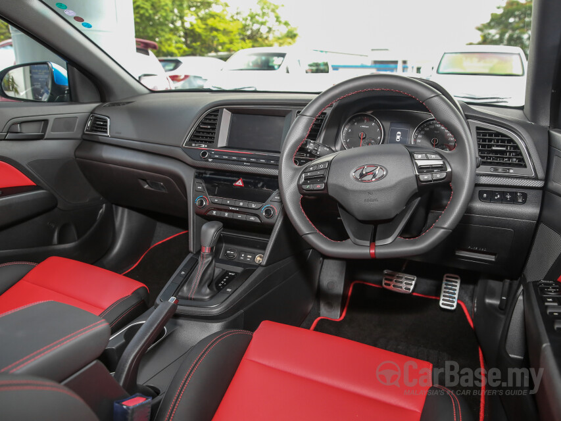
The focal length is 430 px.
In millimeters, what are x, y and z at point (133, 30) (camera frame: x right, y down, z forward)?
(-1150, -1410, 3388)

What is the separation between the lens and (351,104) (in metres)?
1.77

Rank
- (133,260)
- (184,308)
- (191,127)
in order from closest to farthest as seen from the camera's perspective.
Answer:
1. (184,308)
2. (191,127)
3. (133,260)

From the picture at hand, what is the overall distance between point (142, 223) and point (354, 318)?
156cm

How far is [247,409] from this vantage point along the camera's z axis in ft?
3.41

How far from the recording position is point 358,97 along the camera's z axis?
5.67 ft

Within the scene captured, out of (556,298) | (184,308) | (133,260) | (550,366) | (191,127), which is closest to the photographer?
(550,366)

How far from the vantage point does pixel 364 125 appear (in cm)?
182

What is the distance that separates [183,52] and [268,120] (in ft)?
20.2

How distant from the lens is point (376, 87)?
4.39ft

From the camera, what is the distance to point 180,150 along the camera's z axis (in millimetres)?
2172

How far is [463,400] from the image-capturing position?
1.10 meters

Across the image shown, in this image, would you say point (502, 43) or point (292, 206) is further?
point (502, 43)

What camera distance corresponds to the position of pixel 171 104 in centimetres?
232

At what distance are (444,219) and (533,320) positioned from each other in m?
0.36

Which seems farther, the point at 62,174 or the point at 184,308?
the point at 62,174

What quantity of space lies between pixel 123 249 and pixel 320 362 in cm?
205

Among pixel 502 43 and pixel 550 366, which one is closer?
pixel 550 366

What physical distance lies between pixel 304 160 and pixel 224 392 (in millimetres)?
1011

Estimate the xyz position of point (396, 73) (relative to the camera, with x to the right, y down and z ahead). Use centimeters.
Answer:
(35, -42, 134)

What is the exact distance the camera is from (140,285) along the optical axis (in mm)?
1815

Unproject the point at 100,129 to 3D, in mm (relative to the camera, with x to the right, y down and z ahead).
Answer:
(-1033, -467, 2482)

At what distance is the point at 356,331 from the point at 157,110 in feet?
5.22
